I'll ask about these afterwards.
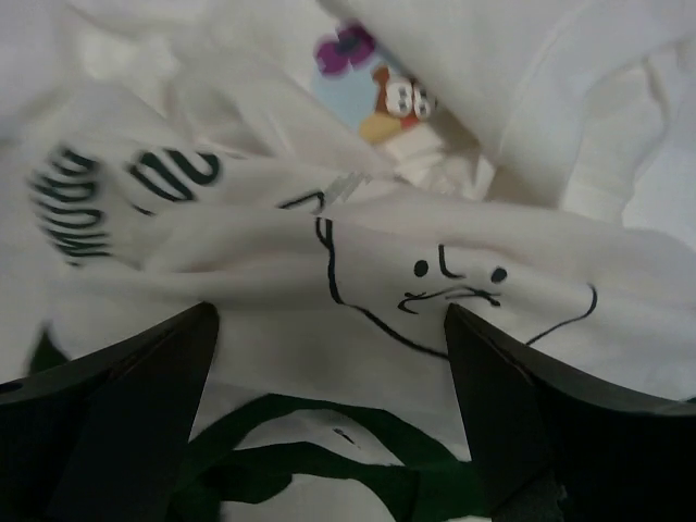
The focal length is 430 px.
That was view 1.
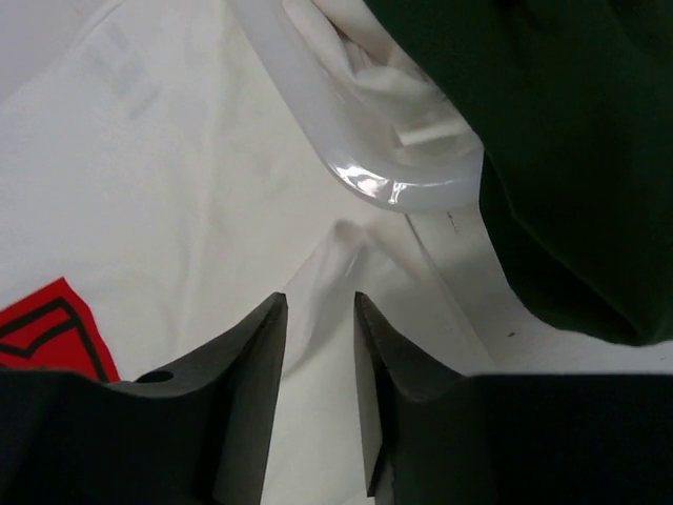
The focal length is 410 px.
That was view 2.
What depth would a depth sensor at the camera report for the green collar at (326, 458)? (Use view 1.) The depth is 246 mm.
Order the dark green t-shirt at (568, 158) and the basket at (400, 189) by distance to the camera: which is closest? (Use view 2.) The dark green t-shirt is closest.
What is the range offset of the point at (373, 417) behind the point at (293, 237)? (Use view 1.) About 83 mm.
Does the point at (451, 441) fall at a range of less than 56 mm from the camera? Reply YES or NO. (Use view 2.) YES
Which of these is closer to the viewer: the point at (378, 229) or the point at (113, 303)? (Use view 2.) That would be the point at (378, 229).
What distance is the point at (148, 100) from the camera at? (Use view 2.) I'd estimate 257 mm.
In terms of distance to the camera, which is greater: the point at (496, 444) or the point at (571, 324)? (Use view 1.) I think the point at (571, 324).
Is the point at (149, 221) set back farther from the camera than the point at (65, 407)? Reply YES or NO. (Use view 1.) YES
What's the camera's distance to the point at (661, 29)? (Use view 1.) Roughly 141 mm.
